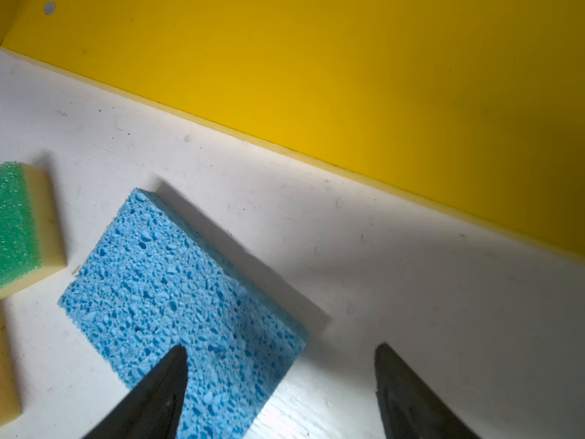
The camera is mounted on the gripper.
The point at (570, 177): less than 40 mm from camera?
No
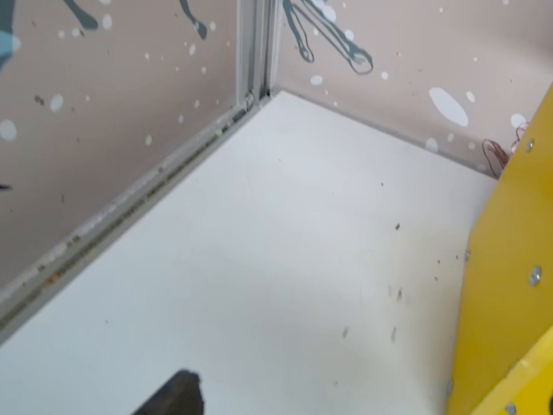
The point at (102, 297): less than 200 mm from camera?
No
